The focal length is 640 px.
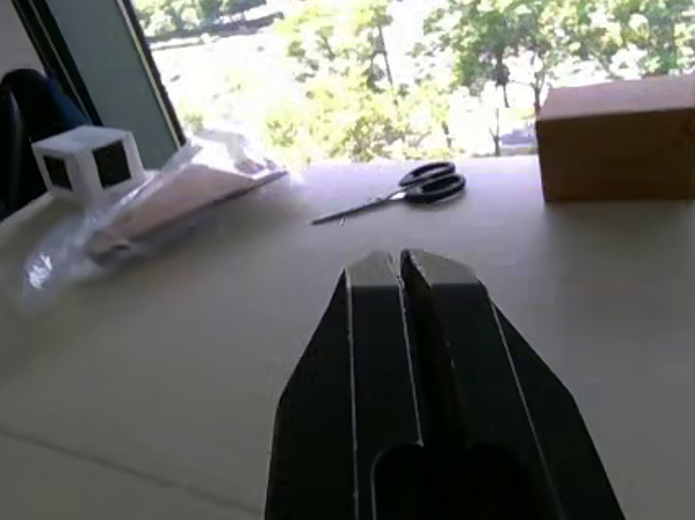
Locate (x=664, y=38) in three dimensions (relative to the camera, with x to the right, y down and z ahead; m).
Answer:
(0.617, -0.431, 1.220)

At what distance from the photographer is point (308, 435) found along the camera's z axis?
63 mm

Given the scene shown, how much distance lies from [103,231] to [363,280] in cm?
49.5

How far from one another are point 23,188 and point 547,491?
3.086ft

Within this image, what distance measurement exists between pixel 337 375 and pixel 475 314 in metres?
0.018

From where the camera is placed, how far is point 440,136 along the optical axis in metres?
1.543

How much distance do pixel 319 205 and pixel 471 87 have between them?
1.067 m

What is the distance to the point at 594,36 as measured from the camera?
1.293 metres

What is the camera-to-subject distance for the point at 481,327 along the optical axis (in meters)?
0.073

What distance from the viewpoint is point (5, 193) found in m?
0.857

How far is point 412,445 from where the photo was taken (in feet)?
0.202

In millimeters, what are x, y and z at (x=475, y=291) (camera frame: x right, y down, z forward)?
(16, 4, 79)

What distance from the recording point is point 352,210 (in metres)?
0.492

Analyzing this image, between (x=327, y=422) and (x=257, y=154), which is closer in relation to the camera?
(x=327, y=422)

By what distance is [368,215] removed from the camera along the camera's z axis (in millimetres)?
480

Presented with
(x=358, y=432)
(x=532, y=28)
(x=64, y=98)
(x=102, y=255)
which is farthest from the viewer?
(x=532, y=28)

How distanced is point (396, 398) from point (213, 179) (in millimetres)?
517

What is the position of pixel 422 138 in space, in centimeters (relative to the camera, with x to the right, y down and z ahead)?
(18.4, -30.0, 157.0)

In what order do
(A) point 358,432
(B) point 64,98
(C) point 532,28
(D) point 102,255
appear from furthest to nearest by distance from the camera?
(C) point 532,28
(B) point 64,98
(D) point 102,255
(A) point 358,432

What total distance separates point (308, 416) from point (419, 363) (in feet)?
0.045

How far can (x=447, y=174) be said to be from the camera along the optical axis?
1.586ft

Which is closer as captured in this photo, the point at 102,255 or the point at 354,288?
the point at 354,288

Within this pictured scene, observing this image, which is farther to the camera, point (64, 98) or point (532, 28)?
point (532, 28)
